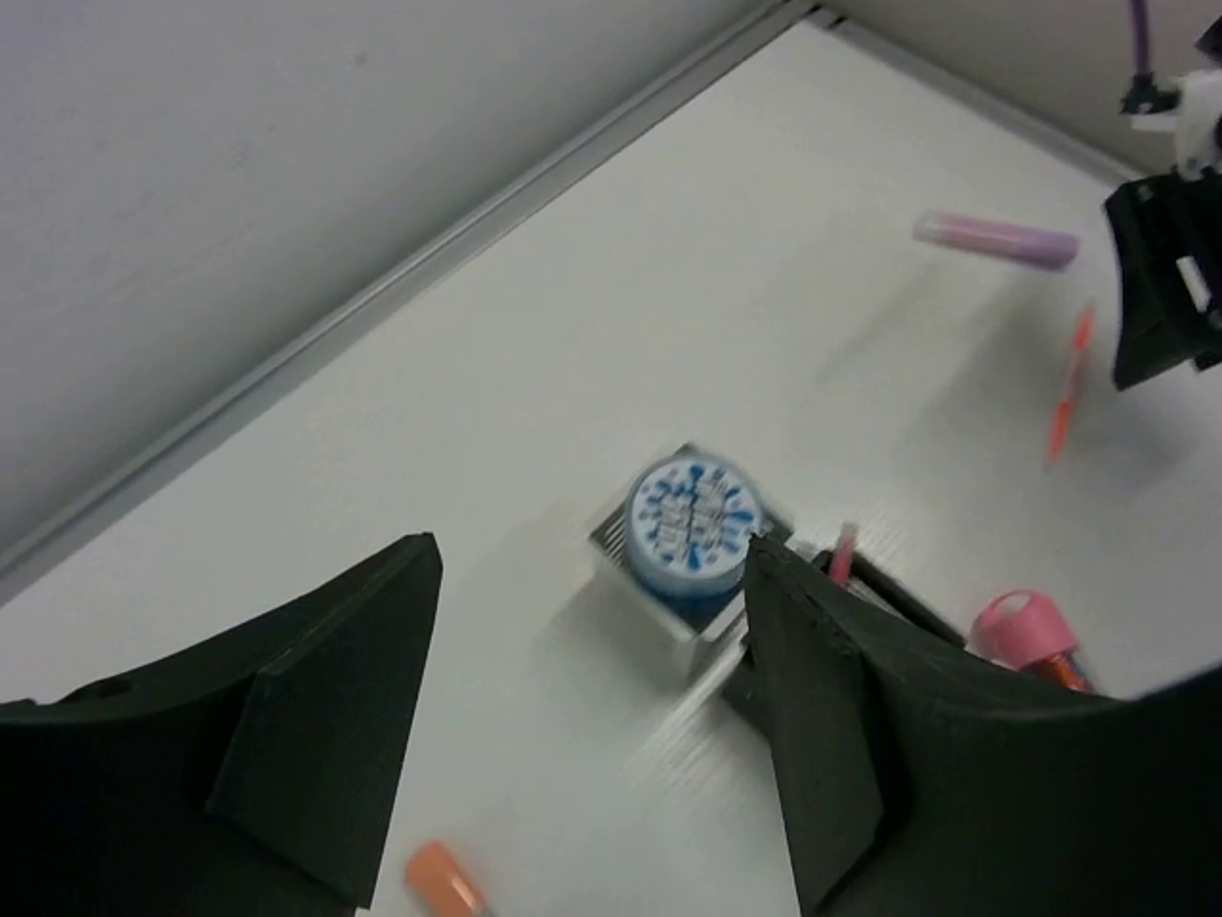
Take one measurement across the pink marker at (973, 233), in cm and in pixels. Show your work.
Actual size ≈ 11.8 cm
Opposite edges: (917, 222), (1076, 254)
Apparent size = √((1076 - 917)² + (254 - 222)²) = 162 px
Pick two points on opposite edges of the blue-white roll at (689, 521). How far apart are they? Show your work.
Actual size ≈ 6.8 cm
Opposite edges: (664, 597), (711, 460)
Apparent size = √((711 - 664)² + (597 - 460)²) = 145 px
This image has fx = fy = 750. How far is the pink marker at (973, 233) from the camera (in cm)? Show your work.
Distance = focal length · actual size / apparent size = 750 · 11.8 / 162 = 54.6 cm
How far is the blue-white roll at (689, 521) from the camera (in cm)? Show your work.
Distance = focal length · actual size / apparent size = 750 · 6.8 / 145 = 35.2 cm
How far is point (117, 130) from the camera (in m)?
0.416
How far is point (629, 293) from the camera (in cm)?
57.6
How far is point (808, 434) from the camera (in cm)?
51.8
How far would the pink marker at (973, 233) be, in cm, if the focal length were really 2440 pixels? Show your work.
Distance = focal length · actual size / apparent size = 2440 · 11.8 / 162 = 177.7 cm
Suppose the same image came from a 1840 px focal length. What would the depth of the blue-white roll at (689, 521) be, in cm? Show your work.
Distance = focal length · actual size / apparent size = 1840 · 6.8 / 145 = 86.3 cm
